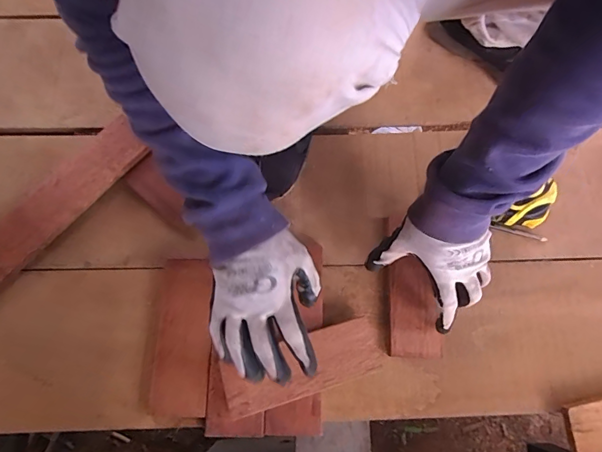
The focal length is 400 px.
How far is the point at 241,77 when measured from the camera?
0.164 m

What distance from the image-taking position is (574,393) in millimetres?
468

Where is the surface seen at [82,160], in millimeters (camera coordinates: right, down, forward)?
(-291, -87, 528)

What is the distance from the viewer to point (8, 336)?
481 millimetres

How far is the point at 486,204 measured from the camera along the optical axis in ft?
1.188

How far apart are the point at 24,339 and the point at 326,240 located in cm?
38.9

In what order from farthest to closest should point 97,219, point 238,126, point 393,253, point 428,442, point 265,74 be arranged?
point 428,442
point 97,219
point 393,253
point 238,126
point 265,74

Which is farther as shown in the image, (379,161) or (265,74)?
(379,161)

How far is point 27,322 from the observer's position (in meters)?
0.486

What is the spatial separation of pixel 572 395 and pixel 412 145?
0.367 m

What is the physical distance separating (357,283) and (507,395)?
0.217 m

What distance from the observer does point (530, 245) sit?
1.718ft

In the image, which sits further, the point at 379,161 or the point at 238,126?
the point at 379,161

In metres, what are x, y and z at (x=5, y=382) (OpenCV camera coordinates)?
(-0.344, 0.182, 0.462)

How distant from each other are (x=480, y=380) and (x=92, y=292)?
19.15 inches

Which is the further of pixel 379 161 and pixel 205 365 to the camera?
pixel 379 161

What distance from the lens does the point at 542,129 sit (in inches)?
11.99

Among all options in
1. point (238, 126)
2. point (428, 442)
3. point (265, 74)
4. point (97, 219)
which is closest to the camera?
point (265, 74)

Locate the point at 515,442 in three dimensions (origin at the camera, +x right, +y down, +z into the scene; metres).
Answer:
(0.600, 0.607, 1.111)

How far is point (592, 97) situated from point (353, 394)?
1.225ft

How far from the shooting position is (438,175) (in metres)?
0.399

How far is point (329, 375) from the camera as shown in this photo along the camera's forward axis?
0.452 meters

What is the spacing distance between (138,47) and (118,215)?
36.6 cm
